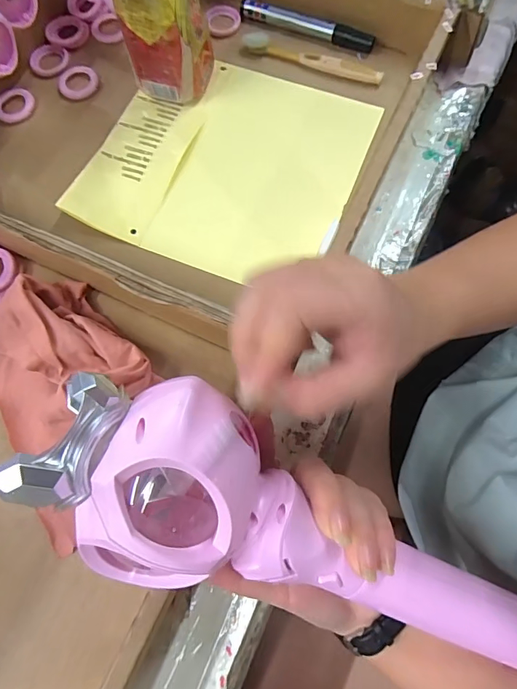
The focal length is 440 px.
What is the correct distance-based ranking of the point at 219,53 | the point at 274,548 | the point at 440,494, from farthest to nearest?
the point at 219,53 > the point at 440,494 > the point at 274,548

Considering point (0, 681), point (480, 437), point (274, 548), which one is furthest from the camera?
point (480, 437)

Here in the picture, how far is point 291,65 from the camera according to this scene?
418mm

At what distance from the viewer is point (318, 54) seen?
413 mm

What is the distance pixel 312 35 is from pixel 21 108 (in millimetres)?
285

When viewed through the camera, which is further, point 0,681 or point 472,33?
point 472,33

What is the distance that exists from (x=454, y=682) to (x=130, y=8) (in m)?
0.50

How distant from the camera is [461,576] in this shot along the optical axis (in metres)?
0.24

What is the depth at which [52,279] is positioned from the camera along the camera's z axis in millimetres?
364

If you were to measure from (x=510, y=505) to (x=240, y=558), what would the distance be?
21.6cm

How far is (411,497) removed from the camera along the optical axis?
0.39m

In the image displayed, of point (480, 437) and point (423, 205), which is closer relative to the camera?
point (480, 437)

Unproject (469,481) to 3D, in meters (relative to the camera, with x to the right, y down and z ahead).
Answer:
(0.160, 0.104, 0.333)

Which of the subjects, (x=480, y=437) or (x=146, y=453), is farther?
(x=480, y=437)

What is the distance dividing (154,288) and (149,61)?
209 mm

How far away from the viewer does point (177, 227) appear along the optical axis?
0.37 meters

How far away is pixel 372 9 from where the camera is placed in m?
0.40

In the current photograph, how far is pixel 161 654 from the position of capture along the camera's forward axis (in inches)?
11.20

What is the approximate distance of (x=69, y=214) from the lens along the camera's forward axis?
0.36m

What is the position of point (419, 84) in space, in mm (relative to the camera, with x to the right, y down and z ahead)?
(127, -206, 348)

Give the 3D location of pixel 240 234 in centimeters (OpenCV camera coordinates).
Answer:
(-1.5, -9.2, 36.7)

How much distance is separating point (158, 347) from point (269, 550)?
18.8cm

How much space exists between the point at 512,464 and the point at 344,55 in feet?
1.26
